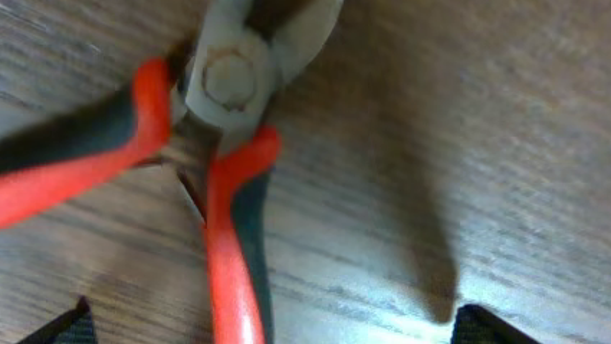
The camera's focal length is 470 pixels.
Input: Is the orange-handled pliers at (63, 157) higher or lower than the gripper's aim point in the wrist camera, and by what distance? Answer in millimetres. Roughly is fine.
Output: Measured in the wrist cam image, the orange-handled pliers at (63, 157)'s vertical distance from the end effector's aim line is 40 mm up.
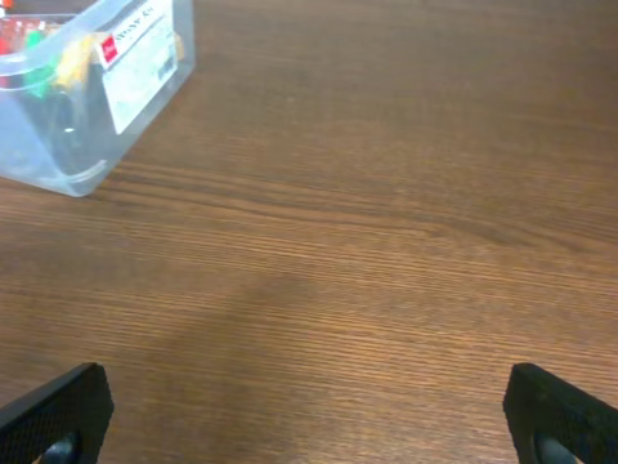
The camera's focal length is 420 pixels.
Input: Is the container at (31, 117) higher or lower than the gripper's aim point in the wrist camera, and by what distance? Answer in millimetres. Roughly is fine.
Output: Measured in the wrist cam image, the container at (31, 117)'s vertical distance from the end effector's aim line is 38 mm up.
